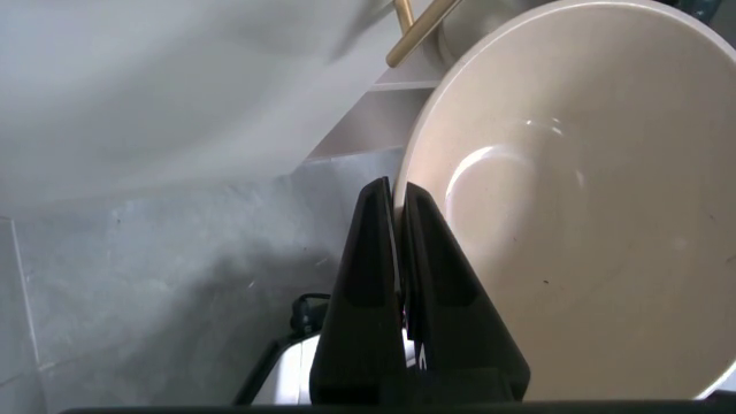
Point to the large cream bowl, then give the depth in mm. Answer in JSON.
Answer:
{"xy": [575, 219], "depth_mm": 163}

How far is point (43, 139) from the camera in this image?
27.1 centimetres

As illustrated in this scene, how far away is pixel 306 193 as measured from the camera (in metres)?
0.78

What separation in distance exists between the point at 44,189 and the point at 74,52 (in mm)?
288

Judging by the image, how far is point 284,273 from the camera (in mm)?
738

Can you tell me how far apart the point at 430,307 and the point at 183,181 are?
1.711 ft

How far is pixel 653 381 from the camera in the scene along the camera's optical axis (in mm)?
130

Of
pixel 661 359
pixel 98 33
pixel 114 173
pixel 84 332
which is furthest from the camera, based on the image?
pixel 84 332

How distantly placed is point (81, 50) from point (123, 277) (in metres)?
0.55

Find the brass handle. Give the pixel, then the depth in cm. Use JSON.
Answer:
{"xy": [420, 28], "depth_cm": 22.2}

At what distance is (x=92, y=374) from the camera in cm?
59.0

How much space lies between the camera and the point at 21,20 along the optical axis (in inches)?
5.98

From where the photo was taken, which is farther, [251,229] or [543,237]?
[251,229]

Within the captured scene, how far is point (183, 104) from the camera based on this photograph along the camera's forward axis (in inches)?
10.78

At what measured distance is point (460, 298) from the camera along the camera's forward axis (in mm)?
78

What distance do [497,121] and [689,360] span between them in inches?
4.31

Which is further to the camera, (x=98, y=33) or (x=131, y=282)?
(x=131, y=282)

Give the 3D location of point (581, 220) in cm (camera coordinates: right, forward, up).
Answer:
(9.4, 16.3, -0.4)

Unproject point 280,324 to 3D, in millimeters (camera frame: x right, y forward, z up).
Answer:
(-166, 724, -221)
